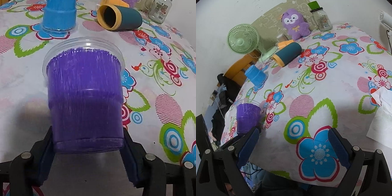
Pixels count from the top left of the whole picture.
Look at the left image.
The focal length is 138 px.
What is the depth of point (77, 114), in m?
0.083
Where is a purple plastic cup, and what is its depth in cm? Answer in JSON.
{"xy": [86, 99], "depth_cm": 8.5}
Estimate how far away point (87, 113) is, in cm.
8.3
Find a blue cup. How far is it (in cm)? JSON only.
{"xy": [61, 9], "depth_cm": 20.1}
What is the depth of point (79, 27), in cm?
26.6
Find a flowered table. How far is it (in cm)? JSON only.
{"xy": [0, 80], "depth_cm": 14.9}
